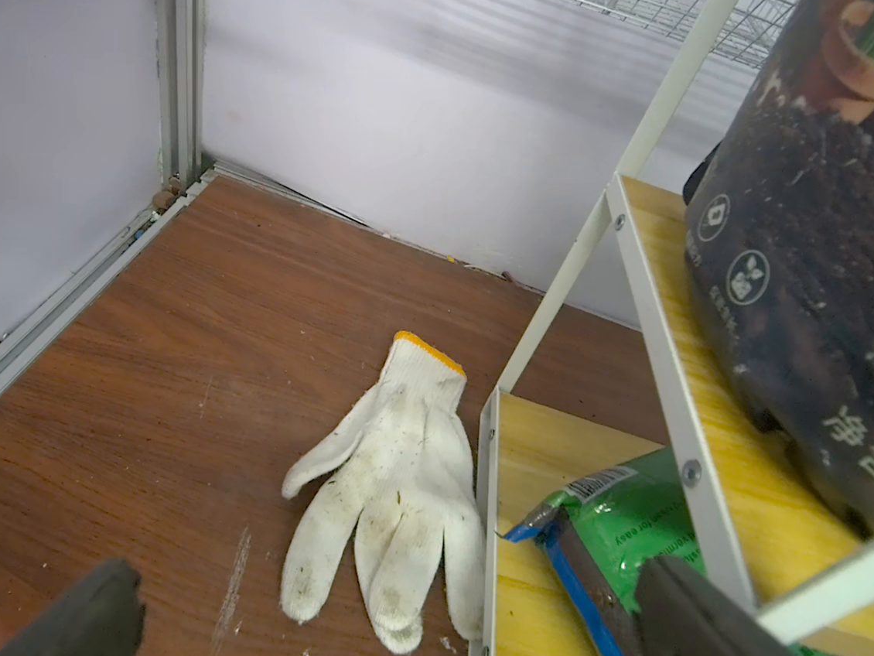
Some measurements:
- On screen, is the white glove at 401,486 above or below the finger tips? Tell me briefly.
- In the image, the white glove at 401,486 is above the finger tips.
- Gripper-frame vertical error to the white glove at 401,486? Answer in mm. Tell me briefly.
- You'd move 162 mm down.
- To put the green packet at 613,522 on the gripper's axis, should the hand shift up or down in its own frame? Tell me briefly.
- The gripper should go down.
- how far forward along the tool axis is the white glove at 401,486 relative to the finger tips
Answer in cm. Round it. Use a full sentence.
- The gripper's remaining advance to be level with the white glove at 401,486 is 18 cm.
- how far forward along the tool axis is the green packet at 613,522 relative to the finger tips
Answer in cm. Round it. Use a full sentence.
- The gripper's remaining advance to be level with the green packet at 613,522 is 12 cm.
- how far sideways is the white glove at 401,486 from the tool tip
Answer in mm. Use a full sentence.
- Taken left-right from the claw, the white glove at 401,486 is located 14 mm to the right.
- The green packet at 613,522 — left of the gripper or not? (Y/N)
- N.
